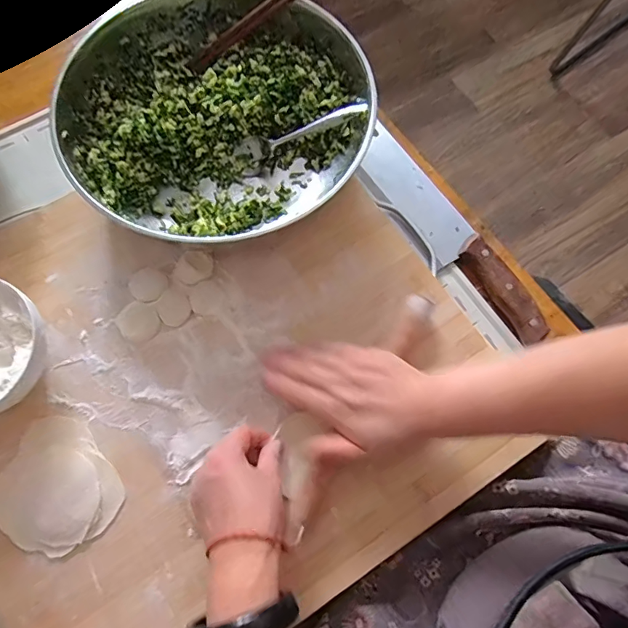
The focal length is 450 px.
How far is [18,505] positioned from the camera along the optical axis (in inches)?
14.71

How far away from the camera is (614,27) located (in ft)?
4.453

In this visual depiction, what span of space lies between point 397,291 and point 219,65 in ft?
1.041

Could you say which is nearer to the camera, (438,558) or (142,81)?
(438,558)

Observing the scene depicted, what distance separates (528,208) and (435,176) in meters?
0.813

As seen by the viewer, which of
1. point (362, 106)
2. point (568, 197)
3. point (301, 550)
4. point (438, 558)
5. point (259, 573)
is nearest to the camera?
point (259, 573)

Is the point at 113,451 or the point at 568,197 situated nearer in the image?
the point at 113,451

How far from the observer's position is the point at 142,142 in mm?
462

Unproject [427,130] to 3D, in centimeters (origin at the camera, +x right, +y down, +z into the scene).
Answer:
(29.9, -48.9, 122.9)

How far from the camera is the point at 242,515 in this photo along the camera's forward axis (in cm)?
30.1

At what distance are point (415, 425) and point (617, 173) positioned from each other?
1218 millimetres

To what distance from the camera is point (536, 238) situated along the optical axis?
1143 mm

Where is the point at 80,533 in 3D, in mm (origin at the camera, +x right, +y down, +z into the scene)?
(-201, 189, 367)

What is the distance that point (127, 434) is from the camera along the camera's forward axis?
40.1 centimetres

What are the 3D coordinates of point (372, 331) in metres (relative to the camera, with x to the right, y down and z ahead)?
(0.055, 0.017, 0.431)

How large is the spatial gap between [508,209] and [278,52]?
0.922 metres

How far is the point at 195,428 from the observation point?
408 millimetres

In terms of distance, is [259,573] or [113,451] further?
[113,451]

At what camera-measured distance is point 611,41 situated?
1366 millimetres

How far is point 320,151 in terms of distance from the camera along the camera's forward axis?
50.4cm

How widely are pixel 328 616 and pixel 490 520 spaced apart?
0.166 metres

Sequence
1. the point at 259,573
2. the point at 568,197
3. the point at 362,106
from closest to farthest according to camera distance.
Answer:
1. the point at 259,573
2. the point at 362,106
3. the point at 568,197

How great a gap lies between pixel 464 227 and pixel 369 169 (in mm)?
126
